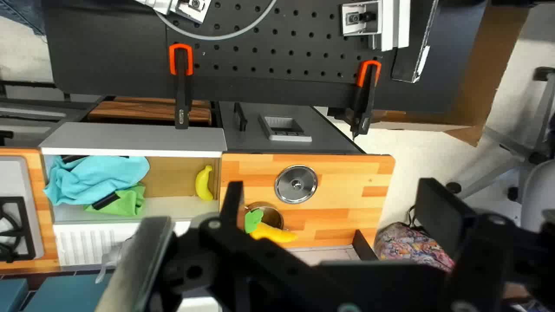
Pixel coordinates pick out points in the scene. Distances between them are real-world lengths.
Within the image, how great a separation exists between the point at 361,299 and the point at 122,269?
66 millimetres

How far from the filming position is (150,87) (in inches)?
17.05

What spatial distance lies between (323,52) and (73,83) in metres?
0.340

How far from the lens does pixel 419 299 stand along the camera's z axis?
82mm

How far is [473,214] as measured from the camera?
12.6 centimetres

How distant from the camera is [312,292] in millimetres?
73

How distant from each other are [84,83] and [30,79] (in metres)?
0.857

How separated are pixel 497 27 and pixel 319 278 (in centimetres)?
128.4

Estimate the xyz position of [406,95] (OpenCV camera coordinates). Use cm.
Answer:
(21.5, -10.2, 53.0)

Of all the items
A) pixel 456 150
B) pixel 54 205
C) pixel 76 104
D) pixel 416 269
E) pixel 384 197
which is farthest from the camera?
pixel 456 150

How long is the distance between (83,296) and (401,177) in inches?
52.94

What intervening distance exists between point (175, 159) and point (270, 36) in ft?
1.396

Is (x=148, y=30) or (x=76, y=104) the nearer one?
(x=148, y=30)

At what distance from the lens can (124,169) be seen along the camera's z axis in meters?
0.700

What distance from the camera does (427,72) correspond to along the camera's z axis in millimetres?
521

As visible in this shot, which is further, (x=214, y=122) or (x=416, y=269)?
(x=214, y=122)

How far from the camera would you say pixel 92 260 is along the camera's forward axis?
0.709 metres

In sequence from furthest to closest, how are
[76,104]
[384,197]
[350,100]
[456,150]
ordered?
[456,150]
[76,104]
[384,197]
[350,100]

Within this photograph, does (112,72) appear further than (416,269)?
Yes

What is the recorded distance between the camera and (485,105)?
1.109m

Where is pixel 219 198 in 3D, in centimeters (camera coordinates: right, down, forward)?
(-13.3, 9.5, 73.2)

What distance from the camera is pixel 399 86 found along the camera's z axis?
52.1cm

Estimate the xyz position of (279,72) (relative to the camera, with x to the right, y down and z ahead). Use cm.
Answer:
(0.2, -12.1, 45.7)
